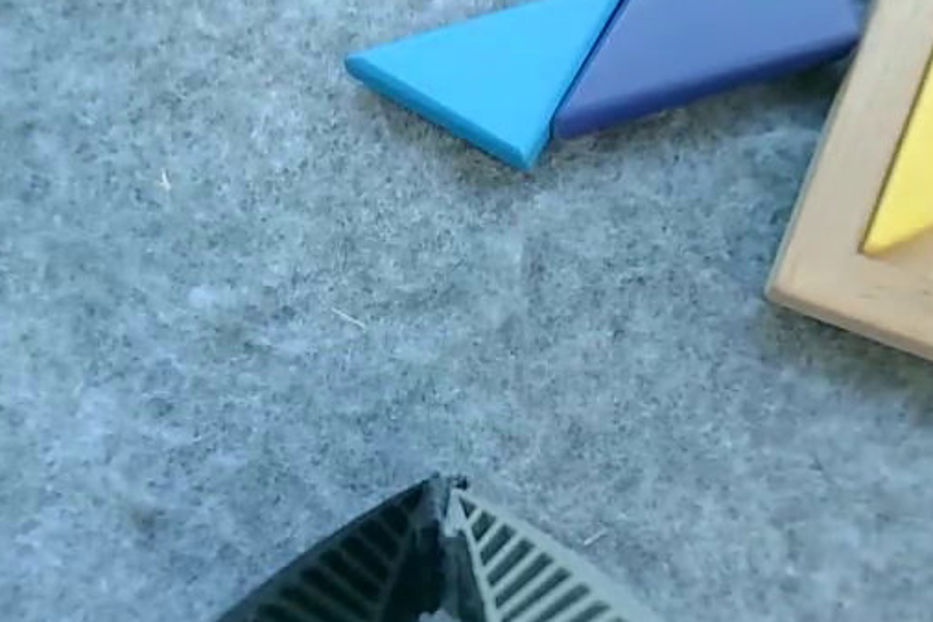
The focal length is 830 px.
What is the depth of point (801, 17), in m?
0.123
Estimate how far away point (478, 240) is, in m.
0.134
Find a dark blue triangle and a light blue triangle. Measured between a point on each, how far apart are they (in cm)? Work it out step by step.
Dark blue triangle: pixel (721, 15), depth: about 12.5 cm
Light blue triangle: pixel (493, 69), depth: about 12.7 cm
Difference in the image plane: about 3.5 cm
Depth difference = 12.7 - 12.5 = 0.2 cm
Distance = sqrt(difference in the image plane^2 + depth difference^2) = sqrt(3.5^2 + 0.2^2) = 3.5 cm
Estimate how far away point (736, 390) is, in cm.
12.8
